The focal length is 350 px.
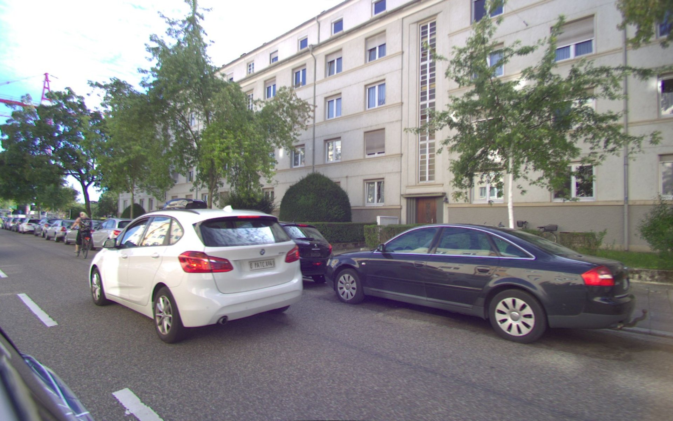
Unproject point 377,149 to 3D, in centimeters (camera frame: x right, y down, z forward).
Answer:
(289, -360, 2192)

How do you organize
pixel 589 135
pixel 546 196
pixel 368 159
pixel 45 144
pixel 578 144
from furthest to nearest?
pixel 45 144, pixel 368 159, pixel 546 196, pixel 589 135, pixel 578 144

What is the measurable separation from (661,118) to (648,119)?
344 millimetres

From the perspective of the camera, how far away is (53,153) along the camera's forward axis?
3362 cm

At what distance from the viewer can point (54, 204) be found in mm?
46636

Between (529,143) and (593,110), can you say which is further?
(529,143)

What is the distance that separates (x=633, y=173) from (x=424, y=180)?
9087 mm

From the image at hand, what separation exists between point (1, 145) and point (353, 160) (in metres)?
31.3

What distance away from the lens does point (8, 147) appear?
30.4 metres

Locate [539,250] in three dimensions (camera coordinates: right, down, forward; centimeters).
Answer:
(254, 49, 426)

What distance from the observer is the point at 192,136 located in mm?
19194

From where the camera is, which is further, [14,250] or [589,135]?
[14,250]

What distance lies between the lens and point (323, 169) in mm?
24785

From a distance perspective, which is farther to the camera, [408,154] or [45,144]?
[45,144]

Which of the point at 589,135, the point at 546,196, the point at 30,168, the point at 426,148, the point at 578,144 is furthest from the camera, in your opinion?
the point at 30,168

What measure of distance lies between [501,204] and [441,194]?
3.01m

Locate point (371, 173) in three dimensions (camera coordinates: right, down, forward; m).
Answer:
(2.51, -2.16, 21.90)

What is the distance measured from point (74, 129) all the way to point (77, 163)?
3090 millimetres

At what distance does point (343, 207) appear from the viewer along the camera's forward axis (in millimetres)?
18132

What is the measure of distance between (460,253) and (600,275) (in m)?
1.58

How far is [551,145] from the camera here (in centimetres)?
860

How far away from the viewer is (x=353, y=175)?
75.2ft

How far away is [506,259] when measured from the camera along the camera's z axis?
4.43 meters
